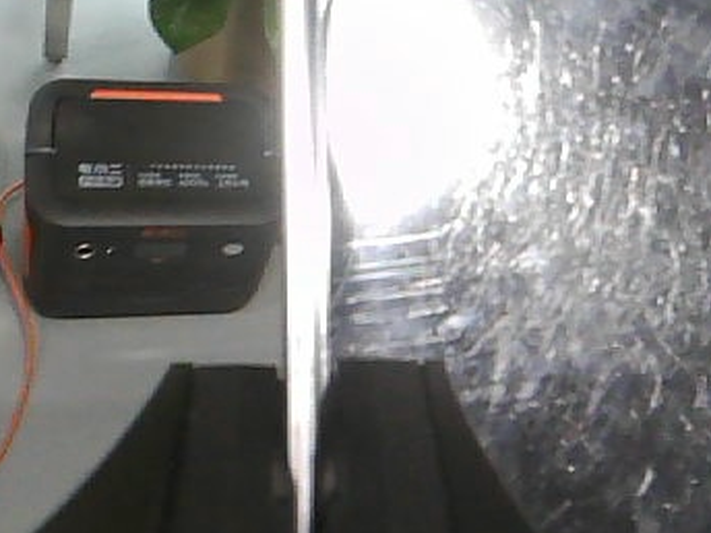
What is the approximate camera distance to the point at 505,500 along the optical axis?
0.319 feet

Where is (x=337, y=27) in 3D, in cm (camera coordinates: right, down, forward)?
(-0.3, -4.6, 19.6)

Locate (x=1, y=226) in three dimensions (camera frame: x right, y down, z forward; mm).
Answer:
(-475, -52, 1359)

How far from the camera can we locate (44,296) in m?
1.261

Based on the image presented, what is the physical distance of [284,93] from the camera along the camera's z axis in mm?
155

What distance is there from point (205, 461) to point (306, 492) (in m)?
0.011

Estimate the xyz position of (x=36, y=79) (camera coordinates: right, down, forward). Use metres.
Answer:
(-0.478, -0.278, 1.496)

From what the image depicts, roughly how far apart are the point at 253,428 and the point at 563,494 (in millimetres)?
102

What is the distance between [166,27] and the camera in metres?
1.246

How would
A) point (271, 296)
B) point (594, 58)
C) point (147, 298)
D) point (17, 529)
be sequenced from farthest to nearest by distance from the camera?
point (271, 296) > point (147, 298) > point (17, 529) > point (594, 58)

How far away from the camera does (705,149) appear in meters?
0.217

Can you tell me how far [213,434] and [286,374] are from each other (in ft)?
0.053

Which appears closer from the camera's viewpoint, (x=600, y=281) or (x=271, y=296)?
(x=600, y=281)

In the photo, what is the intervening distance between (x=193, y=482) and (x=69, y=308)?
1.249 meters

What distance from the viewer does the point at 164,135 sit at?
1.219m

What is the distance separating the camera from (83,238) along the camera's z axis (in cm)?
115.6

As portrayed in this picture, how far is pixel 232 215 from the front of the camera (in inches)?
47.07

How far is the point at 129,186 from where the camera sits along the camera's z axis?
1172 millimetres

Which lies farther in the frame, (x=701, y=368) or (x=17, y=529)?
(x=17, y=529)

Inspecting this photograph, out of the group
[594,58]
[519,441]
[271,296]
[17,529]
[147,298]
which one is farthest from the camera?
[271,296]

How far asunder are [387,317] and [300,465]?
79mm

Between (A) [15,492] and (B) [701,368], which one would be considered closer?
(B) [701,368]
